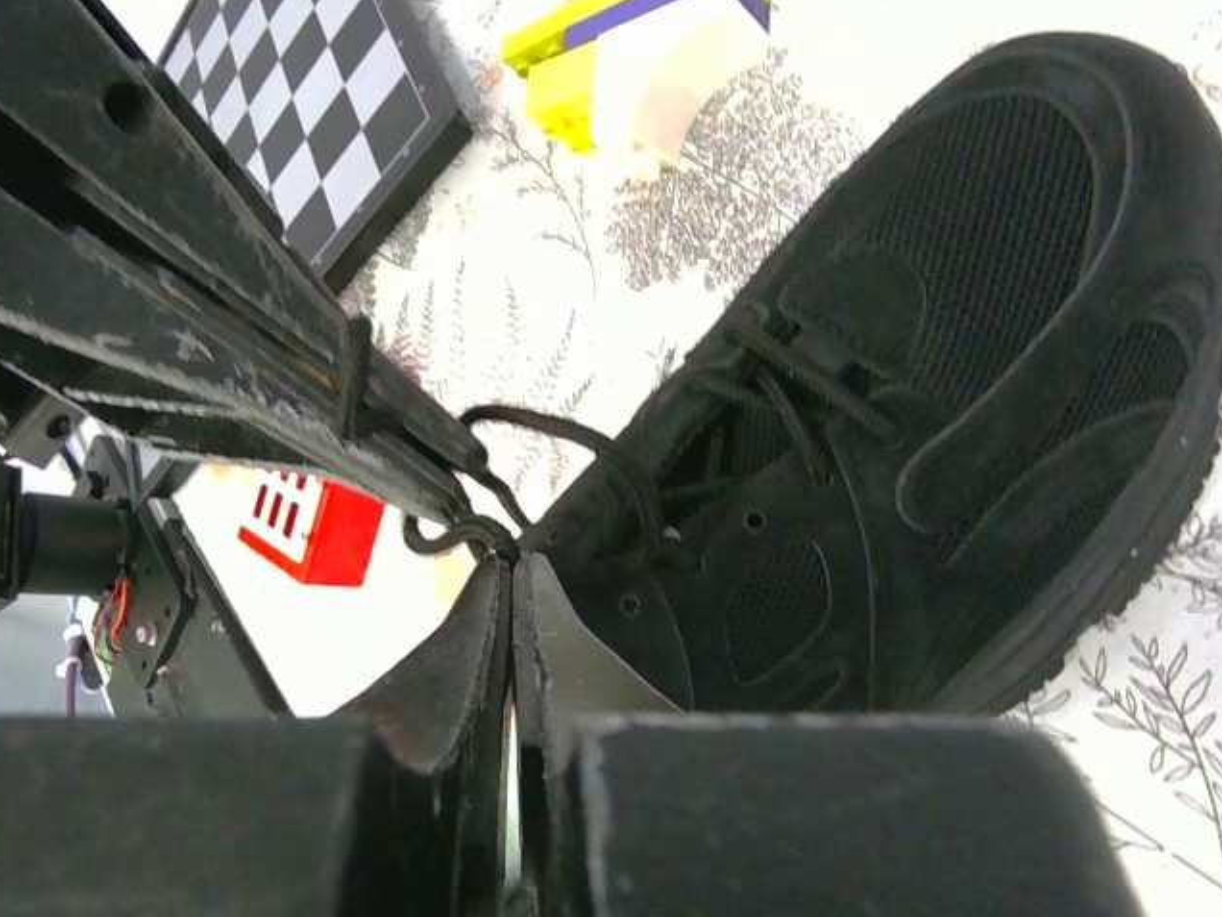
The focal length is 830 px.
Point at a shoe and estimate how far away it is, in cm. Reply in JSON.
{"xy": [921, 445], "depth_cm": 16.0}
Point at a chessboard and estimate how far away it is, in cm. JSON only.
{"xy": [304, 72], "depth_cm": 44.3}
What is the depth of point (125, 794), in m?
0.032
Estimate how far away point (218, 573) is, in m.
0.468
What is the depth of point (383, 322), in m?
0.397
